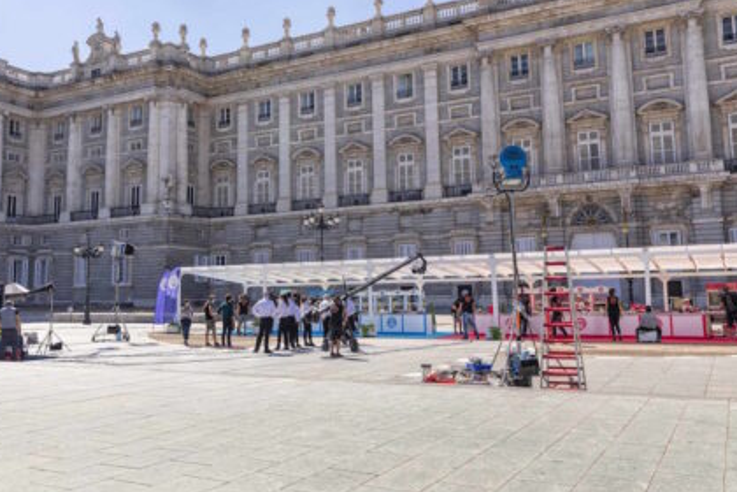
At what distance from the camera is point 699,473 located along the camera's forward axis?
6837mm

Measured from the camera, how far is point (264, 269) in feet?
103

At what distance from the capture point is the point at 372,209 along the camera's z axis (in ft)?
148

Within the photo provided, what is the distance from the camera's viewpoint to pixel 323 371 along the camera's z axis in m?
15.7

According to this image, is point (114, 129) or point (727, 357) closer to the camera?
point (727, 357)

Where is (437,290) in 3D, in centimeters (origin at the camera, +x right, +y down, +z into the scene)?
(391, 251, 4251)

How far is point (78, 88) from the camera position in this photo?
53.1m

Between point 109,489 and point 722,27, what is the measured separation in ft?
130

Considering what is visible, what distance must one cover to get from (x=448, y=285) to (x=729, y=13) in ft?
65.5

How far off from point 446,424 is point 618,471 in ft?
8.87

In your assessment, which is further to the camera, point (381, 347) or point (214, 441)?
point (381, 347)

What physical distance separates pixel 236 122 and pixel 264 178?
487 centimetres

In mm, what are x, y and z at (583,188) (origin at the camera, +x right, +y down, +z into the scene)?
(10995, -2961, 38513)

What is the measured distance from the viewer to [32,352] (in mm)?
22127

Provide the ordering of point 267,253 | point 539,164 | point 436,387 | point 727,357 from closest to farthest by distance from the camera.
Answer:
1. point 436,387
2. point 727,357
3. point 539,164
4. point 267,253

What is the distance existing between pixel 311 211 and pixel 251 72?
1114 cm

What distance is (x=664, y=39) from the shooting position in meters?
38.7

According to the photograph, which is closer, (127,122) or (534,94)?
(534,94)

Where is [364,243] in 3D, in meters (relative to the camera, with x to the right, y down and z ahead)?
(-0.29, -0.18, 45.48)

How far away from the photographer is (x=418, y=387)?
12.8 meters

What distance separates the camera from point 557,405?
10867 mm

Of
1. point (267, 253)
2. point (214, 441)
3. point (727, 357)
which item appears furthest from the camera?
point (267, 253)

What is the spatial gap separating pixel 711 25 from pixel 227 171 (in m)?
31.0
